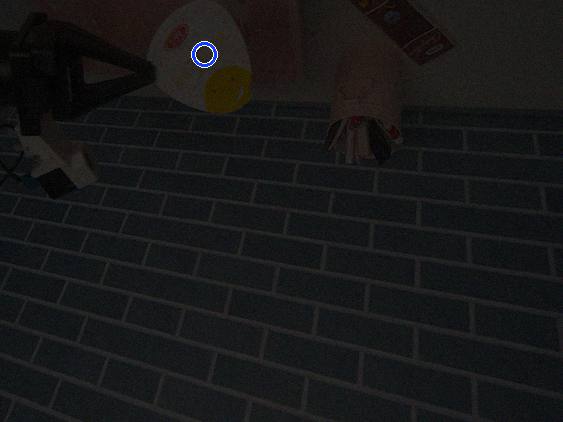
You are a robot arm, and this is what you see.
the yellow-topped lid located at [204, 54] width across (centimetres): 8
